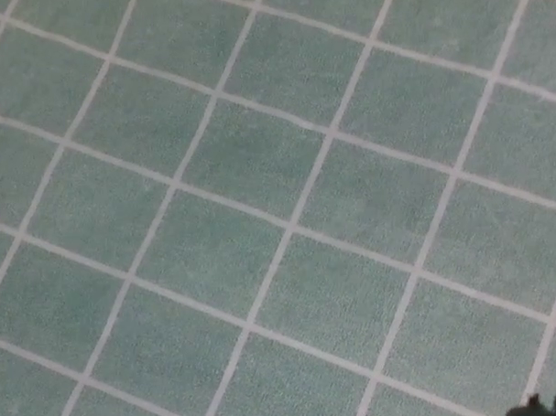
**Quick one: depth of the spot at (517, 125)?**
31.4cm

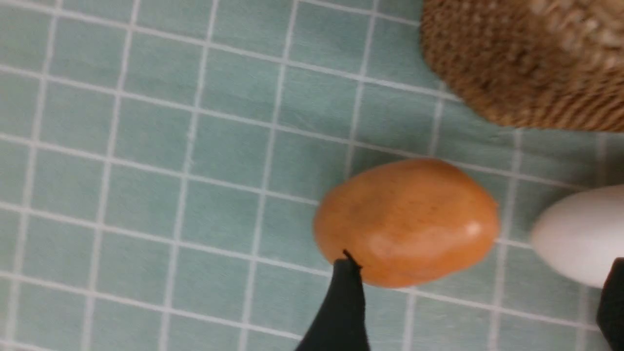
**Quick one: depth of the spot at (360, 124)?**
26.5cm

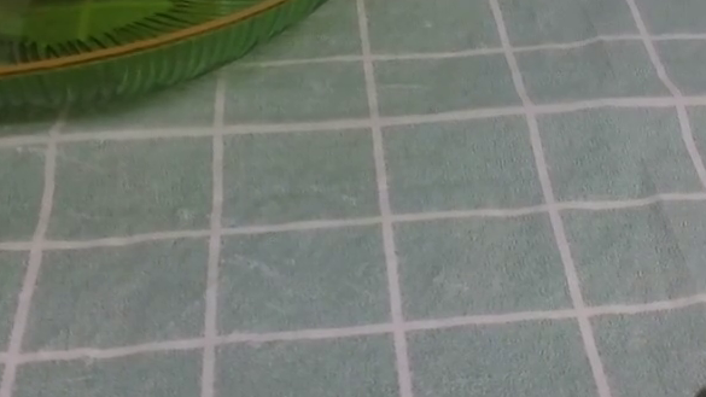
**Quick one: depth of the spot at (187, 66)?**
34.0cm

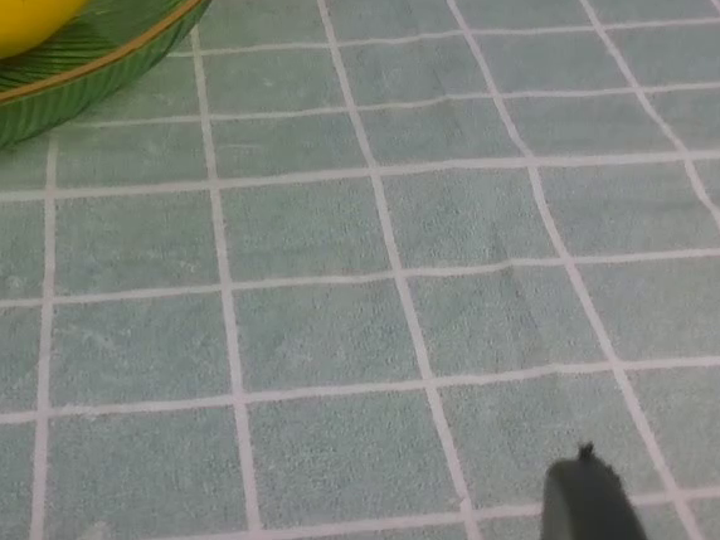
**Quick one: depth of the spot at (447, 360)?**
29.4cm

